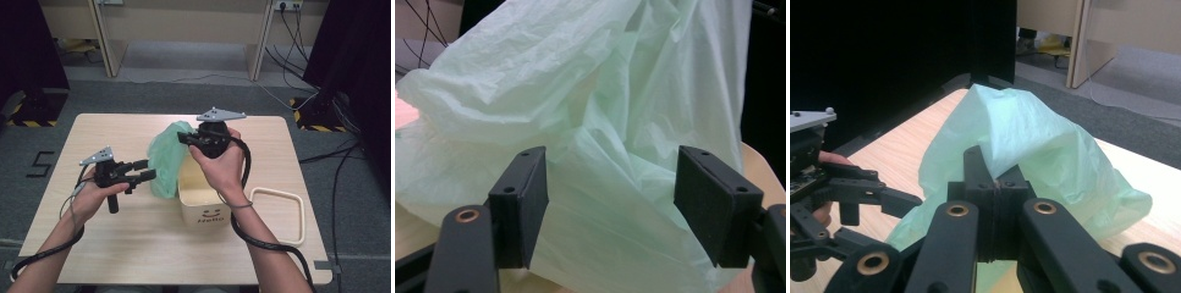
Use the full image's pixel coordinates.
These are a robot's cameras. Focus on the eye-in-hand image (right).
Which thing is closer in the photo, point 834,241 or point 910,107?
point 834,241

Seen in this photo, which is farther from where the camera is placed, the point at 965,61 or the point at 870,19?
the point at 965,61

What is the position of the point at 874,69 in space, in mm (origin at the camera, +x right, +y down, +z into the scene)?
(-483, -339, 1117)

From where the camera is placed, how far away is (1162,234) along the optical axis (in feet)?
1.144

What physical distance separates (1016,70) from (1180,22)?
1.019 metres

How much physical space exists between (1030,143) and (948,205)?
0.181 ft

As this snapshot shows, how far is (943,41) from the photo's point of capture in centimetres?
135.0

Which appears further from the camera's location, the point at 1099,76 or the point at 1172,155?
the point at 1099,76

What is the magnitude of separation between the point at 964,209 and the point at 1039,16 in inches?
73.72

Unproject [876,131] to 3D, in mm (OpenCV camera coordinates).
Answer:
(-536, -75, 1257)

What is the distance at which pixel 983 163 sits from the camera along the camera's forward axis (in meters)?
0.101

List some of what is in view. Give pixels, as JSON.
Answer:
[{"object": "film", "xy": [1032, 147]}]

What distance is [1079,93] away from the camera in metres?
1.766

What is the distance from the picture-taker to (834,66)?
0.983 meters

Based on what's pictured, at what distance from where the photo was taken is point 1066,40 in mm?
2291

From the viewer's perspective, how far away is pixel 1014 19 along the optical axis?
4.449 feet

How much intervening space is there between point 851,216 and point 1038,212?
0.789 ft

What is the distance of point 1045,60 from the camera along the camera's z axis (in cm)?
216.0
